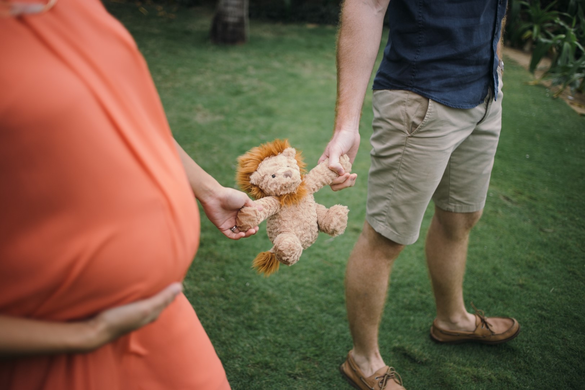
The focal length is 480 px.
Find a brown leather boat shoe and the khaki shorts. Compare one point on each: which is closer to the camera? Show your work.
Brown leather boat shoe: at (481, 331), depth ≈ 159.5 cm
Khaki shorts: at (427, 159), depth ≈ 121.2 cm
Compare the depths: 121.2 < 159.5
Answer: khaki shorts
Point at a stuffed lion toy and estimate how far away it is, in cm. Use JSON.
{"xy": [287, 201], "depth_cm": 112.0}
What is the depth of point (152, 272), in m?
0.71
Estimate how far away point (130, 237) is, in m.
0.69
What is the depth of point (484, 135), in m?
1.32
